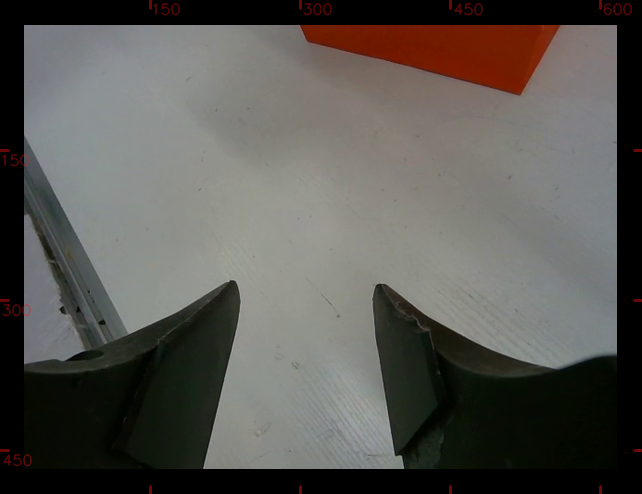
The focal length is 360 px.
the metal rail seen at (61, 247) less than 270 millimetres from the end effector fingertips nope
